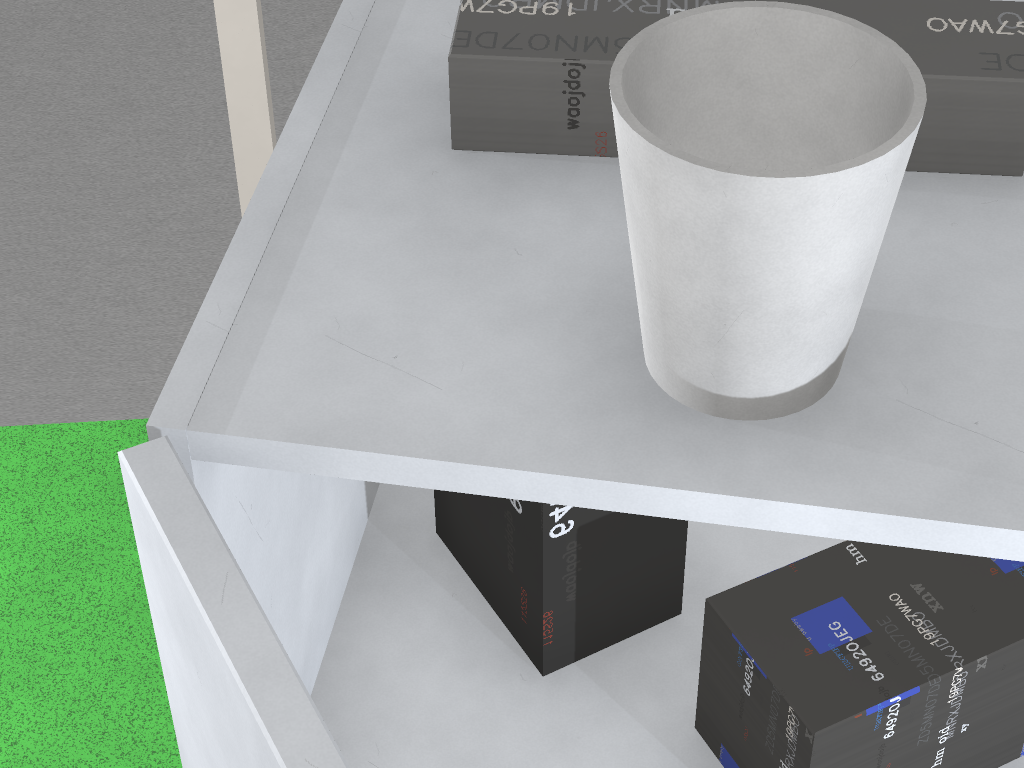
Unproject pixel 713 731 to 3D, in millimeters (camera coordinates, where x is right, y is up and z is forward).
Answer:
(71, -122, 681)

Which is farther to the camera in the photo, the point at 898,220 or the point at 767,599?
the point at 767,599

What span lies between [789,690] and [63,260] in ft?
7.168

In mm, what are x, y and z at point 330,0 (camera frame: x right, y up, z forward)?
(-295, 624, 3163)

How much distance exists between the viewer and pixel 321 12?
313.6cm

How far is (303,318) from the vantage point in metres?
0.559

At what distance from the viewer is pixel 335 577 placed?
728 mm

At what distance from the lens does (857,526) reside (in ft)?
1.653

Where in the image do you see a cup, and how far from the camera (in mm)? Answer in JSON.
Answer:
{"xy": [758, 239], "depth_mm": 473}

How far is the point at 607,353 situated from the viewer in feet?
1.793

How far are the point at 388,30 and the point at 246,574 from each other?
0.650ft

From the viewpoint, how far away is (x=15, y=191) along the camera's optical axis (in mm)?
2788

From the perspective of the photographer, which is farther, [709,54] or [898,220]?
[898,220]

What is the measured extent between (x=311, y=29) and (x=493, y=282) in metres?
2.604

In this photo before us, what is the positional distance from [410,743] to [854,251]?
0.290 m

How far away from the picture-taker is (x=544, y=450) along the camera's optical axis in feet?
1.699

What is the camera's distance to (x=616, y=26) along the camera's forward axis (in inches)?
23.85

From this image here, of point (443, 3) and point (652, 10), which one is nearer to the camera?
point (652, 10)
